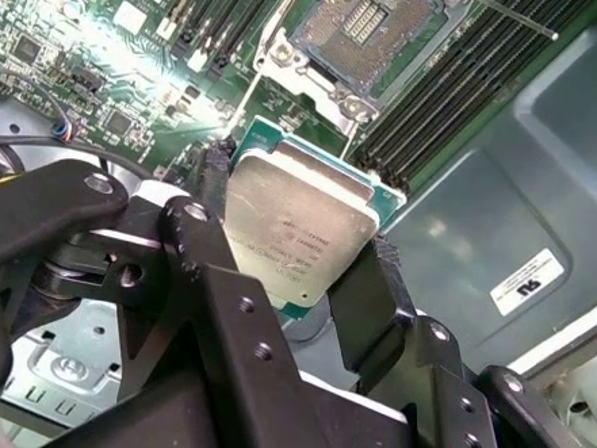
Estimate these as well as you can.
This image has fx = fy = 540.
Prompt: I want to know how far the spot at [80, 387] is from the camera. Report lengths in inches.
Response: 11.5in

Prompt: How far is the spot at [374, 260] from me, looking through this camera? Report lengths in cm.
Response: 15.3cm

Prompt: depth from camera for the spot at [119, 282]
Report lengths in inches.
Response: 4.3in

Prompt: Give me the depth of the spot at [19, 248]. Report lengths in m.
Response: 0.080m

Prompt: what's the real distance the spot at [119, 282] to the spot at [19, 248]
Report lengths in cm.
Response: 3.1cm

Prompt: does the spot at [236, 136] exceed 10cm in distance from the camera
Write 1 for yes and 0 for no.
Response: 1

